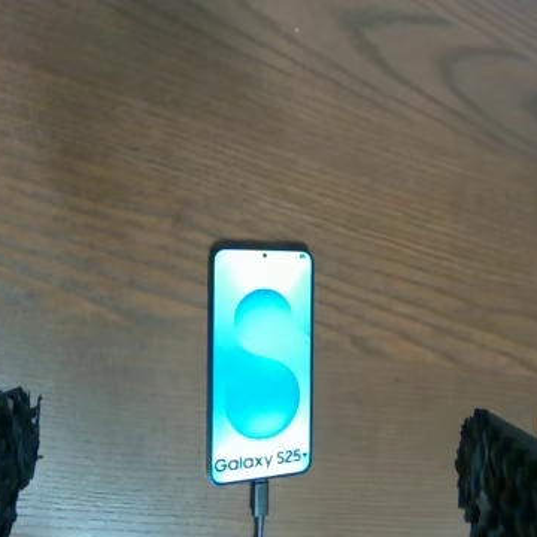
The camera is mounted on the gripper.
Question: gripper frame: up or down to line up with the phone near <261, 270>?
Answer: down

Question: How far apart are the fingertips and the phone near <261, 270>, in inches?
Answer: 9.4

